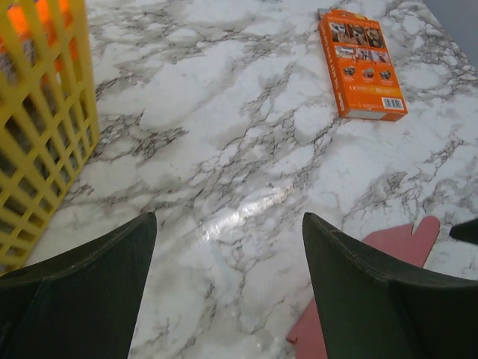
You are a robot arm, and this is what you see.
gripper to the box @ [367, 91]: go left or go right? right
how far in front of the tool tip is the box @ [367, 91], along the approach
In metres, please. No need to be exact. Just the number. 0.28
